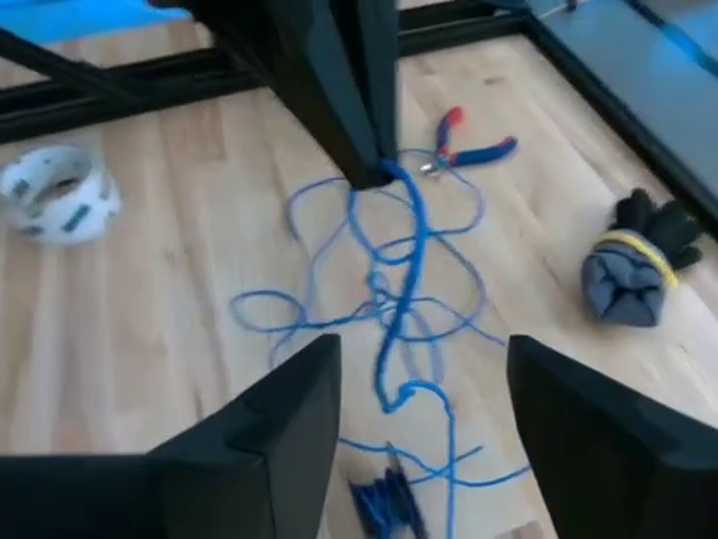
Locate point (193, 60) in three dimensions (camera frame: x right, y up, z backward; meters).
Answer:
(-0.196, 0.248, -0.582)

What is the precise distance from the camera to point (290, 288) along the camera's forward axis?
421mm

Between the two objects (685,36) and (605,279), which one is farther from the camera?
(685,36)

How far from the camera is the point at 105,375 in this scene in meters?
0.383

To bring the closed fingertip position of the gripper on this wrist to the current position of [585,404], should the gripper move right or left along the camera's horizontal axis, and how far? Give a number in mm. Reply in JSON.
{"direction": "right", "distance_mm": 18}

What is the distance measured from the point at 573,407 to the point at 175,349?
370 mm

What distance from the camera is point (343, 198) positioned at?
1.563 ft

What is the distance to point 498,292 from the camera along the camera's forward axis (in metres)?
0.410

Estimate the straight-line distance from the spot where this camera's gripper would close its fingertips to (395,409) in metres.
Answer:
0.262

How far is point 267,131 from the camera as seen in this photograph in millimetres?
537

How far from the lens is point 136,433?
356mm

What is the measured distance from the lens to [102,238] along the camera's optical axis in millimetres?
461

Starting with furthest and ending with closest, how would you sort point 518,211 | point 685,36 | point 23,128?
point 685,36 → point 23,128 → point 518,211

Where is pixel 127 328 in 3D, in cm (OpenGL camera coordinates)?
(-19.0, -4.9, -40.6)

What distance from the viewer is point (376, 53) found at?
11.9cm

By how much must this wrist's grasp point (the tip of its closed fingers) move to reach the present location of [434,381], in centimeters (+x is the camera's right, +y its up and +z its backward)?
(4.3, -6.7, -26.0)

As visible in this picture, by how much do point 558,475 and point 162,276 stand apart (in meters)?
0.411

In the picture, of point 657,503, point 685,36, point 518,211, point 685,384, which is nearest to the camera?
point 657,503

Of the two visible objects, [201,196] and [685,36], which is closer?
[201,196]

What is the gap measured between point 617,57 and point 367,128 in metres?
2.222

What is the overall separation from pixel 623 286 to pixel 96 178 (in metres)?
0.460

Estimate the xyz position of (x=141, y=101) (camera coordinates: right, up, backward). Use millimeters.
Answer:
(-242, 188, -548)

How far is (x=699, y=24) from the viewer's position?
2.010 m

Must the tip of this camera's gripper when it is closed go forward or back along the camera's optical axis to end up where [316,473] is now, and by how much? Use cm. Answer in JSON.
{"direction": "back", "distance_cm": 2.6}

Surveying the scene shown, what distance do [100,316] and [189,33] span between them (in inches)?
16.64

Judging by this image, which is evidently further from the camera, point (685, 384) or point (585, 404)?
point (685, 384)

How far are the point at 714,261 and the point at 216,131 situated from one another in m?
0.513
